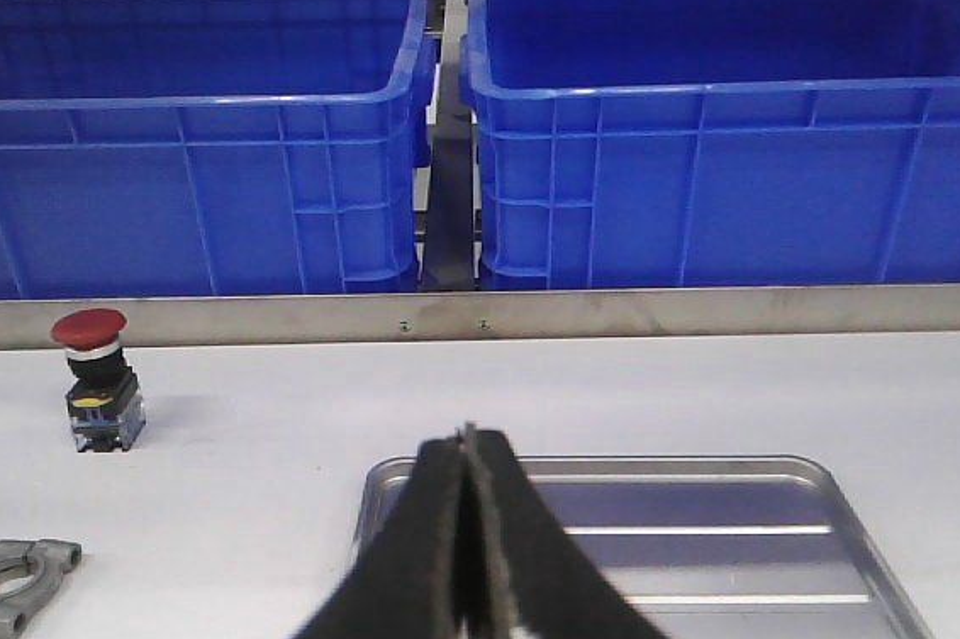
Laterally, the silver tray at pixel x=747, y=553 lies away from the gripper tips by 131 millimeters to the right.
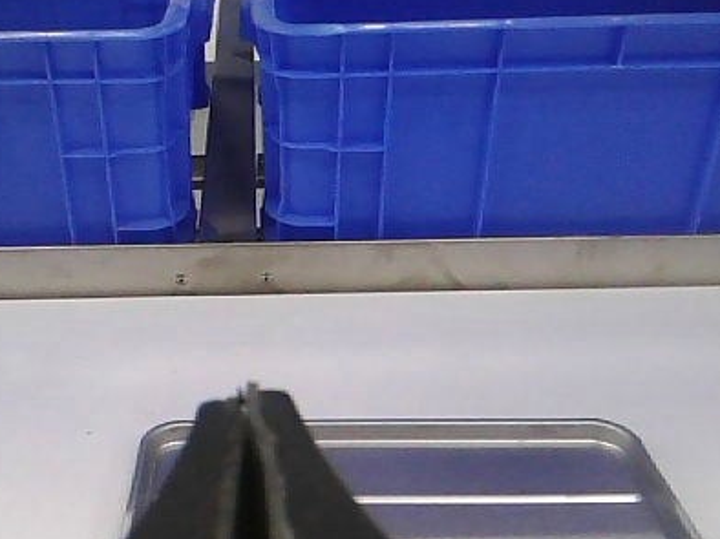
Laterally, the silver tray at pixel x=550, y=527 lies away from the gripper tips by 130 millimeters to the right.
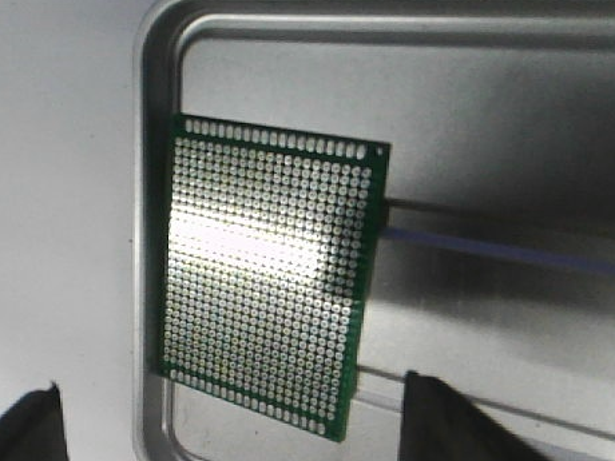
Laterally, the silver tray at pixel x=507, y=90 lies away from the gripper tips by 56 millimeters to the right.
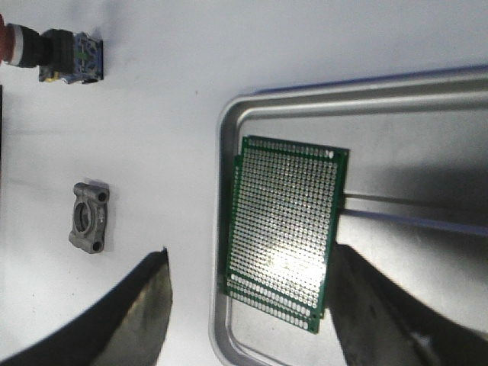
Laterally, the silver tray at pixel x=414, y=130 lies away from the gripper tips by 65 millimeters to the right.
